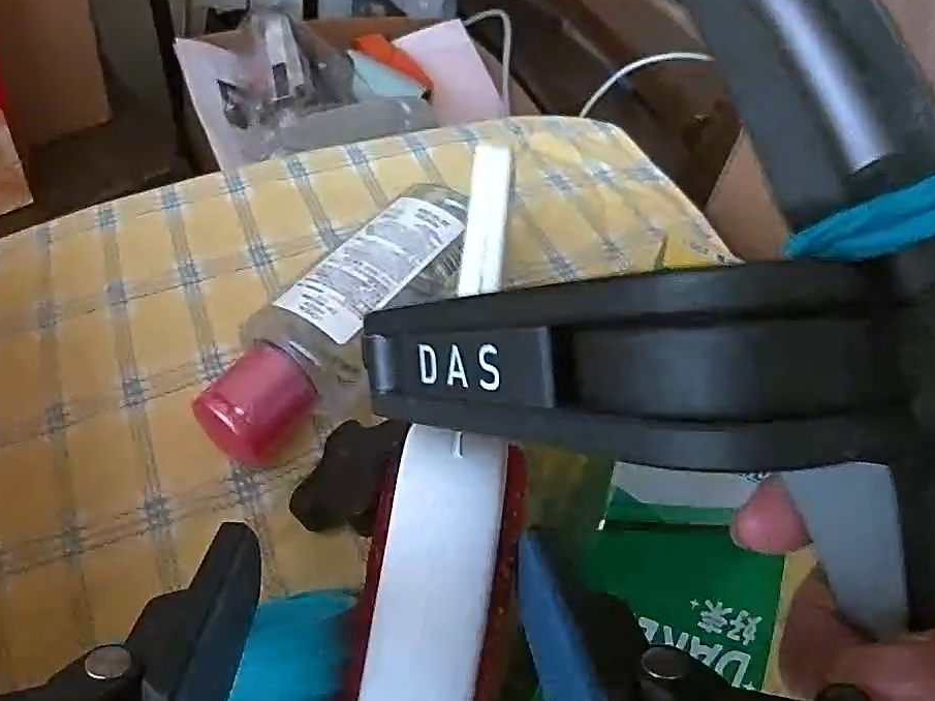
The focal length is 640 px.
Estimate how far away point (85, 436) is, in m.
0.20
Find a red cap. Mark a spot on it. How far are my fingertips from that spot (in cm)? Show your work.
Where the fingertips would meet: pixel (385, 545), depth ~ 13.1 cm
Red cap: pixel (263, 397), depth ~ 18.0 cm
Ahead = object depth - fingertip depth = 18.0 - 13.1 = 4.9 cm
Right of the fingertips ~ -3.5 cm
Down from the fingertips ~ -3.0 cm
Distance = sqrt(ahead**2 + right**2 + down**2) = sqrt(4.9**2 + (-3.5)**2 + (-3.0)**2) = 6.7 cm
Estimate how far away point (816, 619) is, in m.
0.08
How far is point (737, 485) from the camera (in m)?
0.15
